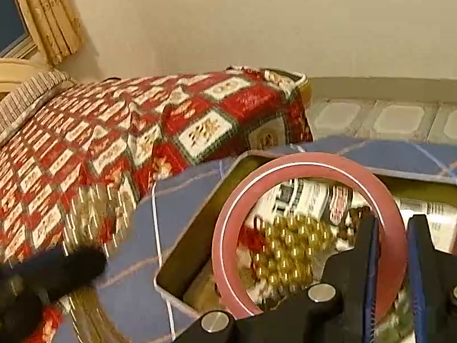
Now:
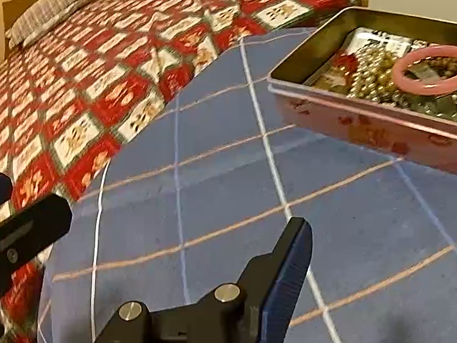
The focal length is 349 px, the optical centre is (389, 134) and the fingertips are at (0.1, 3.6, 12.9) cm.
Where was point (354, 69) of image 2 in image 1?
[258, 250]
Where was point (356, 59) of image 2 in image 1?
[259, 235]
